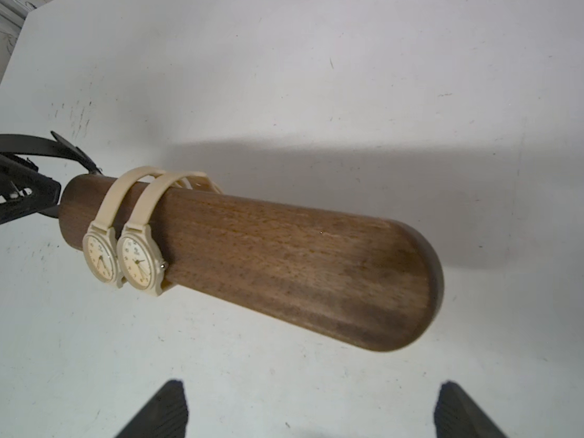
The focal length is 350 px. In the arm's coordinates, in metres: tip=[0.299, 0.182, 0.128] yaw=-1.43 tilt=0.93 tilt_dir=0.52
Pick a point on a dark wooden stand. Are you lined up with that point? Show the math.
Dark wooden stand: pixel (287, 269)
Spot straight below the gripper: (403, 376)
Error right in the image ~ -0.030 m
Error up in the image ~ 0.044 m
Image right, in the arm's axes = (cos(yaw), sin(yaw)) = (cos(-1.43), sin(-1.43)) = (0.140, -0.990)
Image up, in the arm's axes = (-sin(yaw), cos(yaw)) = (0.990, 0.140)
Move = error right * image right + error up * image up = -0.030 * (0.140, -0.990) + 0.044 * (0.990, 0.140) = (0.039, 0.036) m
Goal = tip + move = (0.299, 0.182) + (0.039, 0.036) = (0.338, 0.218) m
Distance to move = sqrt(0.039**2 + 0.036**2) = 0.053 m
Lined up (within 0.02 m)? 0.053 >= 0.02, so no
